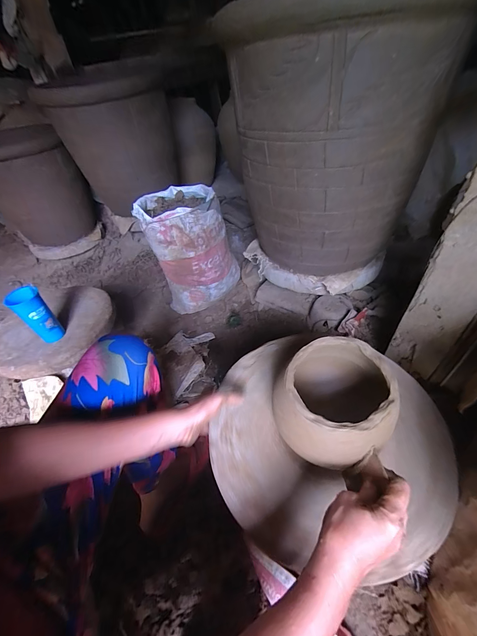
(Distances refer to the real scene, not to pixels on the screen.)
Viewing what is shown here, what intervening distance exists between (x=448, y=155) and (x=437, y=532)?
92.4 cm

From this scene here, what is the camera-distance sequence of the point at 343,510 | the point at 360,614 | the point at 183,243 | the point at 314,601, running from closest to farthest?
1. the point at 314,601
2. the point at 343,510
3. the point at 360,614
4. the point at 183,243

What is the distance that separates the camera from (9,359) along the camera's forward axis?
29.47 inches

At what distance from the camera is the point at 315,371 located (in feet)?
1.439

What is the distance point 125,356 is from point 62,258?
1.298 metres

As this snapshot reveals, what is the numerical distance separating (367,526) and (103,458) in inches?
11.39

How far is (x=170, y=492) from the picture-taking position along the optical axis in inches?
23.28

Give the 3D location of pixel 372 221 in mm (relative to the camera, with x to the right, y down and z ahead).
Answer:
(292, -212, 587)

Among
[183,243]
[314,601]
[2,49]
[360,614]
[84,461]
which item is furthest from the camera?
[2,49]

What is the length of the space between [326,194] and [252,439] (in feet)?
1.568

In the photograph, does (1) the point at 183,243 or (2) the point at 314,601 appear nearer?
(2) the point at 314,601

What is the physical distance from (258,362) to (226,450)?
16.4cm

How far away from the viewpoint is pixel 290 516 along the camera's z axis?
1.167ft

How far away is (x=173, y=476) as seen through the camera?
2.059 ft

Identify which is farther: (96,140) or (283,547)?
(96,140)

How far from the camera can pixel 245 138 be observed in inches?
22.22

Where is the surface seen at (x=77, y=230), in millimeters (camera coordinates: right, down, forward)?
(-781, -424, 1342)

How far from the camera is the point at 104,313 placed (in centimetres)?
85.0

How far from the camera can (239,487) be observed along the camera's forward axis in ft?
1.264

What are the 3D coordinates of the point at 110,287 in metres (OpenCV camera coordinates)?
(-0.596, -0.143, 1.296)

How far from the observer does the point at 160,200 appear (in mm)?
983

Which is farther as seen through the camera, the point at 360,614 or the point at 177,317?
the point at 177,317

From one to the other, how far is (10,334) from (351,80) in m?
1.011
